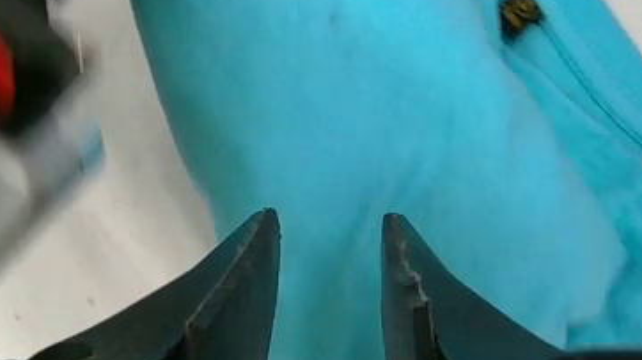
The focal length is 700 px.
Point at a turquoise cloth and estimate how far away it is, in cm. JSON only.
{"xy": [343, 82], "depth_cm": 20.8}
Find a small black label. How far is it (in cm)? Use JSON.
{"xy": [520, 11], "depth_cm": 24.8}
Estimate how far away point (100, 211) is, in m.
0.296
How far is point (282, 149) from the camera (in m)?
0.204
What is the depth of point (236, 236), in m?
0.126
